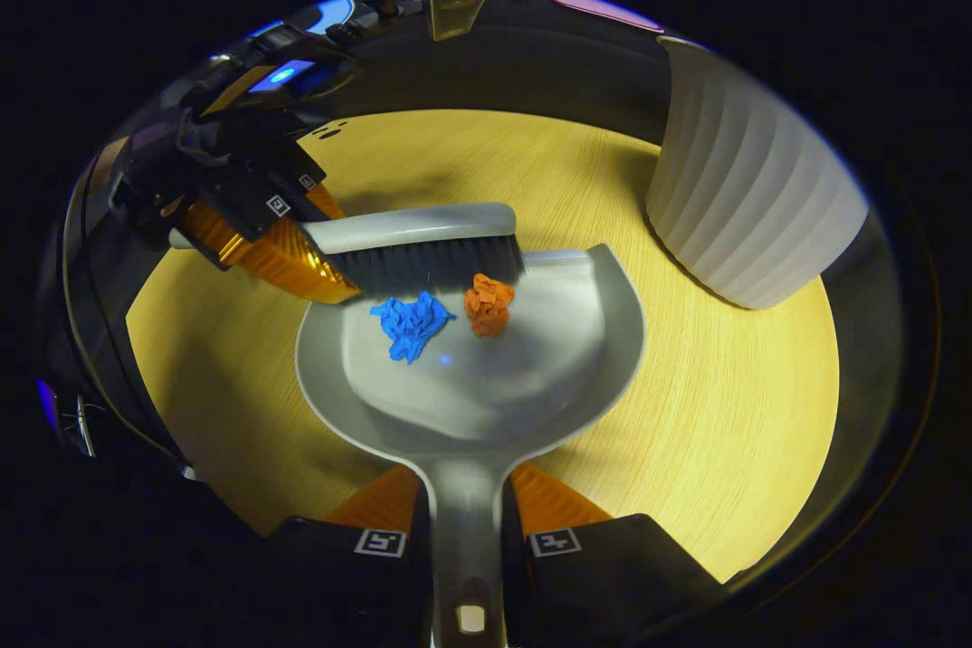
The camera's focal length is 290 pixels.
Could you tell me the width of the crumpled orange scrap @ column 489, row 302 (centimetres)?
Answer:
roughly 2.8 cm
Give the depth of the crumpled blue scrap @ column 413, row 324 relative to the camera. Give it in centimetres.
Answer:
roughly 17.4 cm
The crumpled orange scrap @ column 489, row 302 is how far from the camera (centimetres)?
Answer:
roughly 16.7 cm
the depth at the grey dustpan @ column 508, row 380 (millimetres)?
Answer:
roughly 159 mm
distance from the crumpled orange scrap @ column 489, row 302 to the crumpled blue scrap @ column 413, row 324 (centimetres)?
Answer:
roughly 4.8 cm
